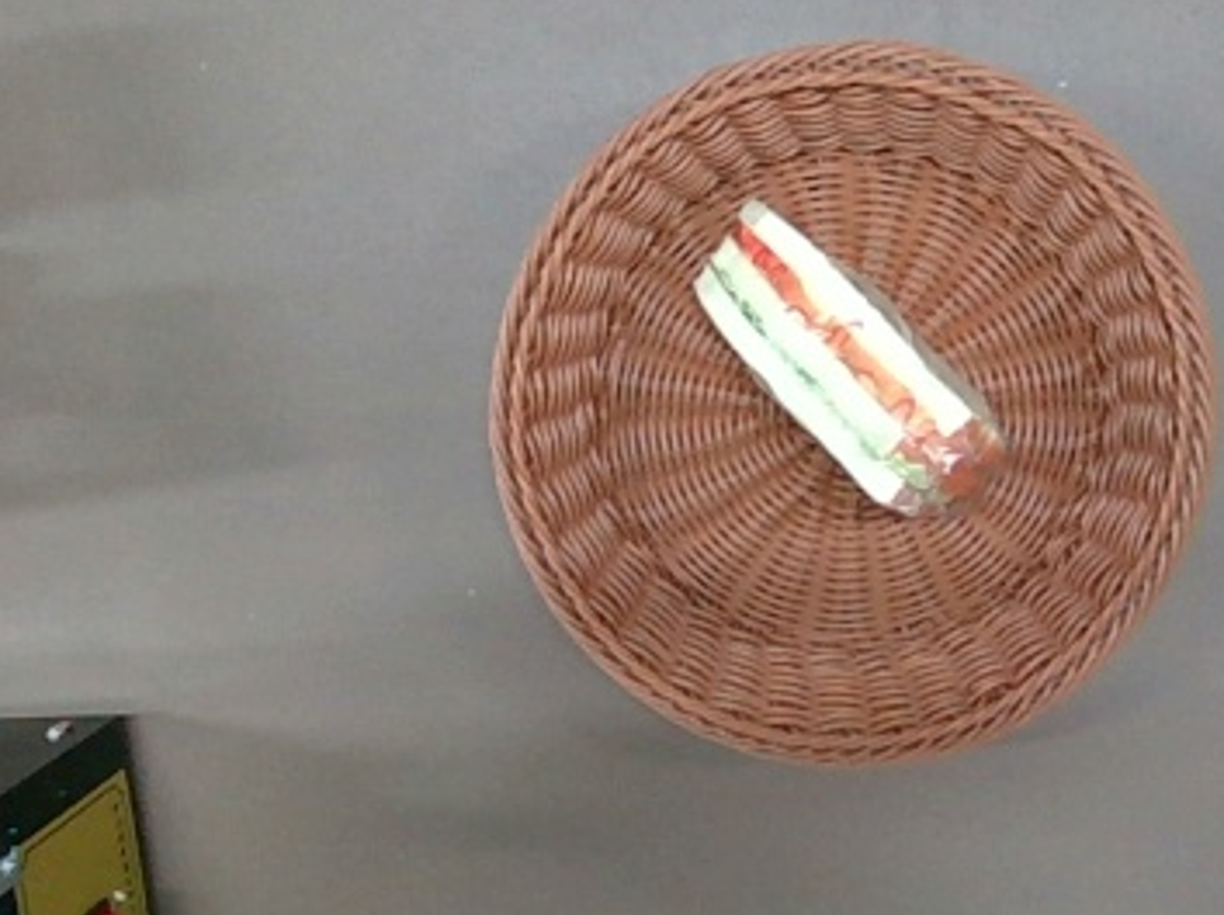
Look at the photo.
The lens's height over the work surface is 0.601 meters.
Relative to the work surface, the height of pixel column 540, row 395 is 0.044 meters.
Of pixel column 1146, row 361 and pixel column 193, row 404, pixel column 1146, row 361 is higher.
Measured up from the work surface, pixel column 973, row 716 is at 0.052 meters.
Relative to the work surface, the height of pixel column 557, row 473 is 0.038 meters.
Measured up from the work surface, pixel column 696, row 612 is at 0.019 meters.
